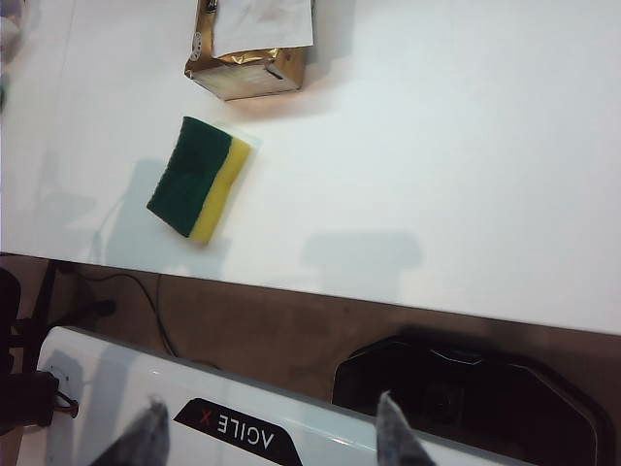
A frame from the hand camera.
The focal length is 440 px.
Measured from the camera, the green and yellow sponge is 0.412m away.
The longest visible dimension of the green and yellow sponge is 0.101m.
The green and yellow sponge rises 0.031m from the table.
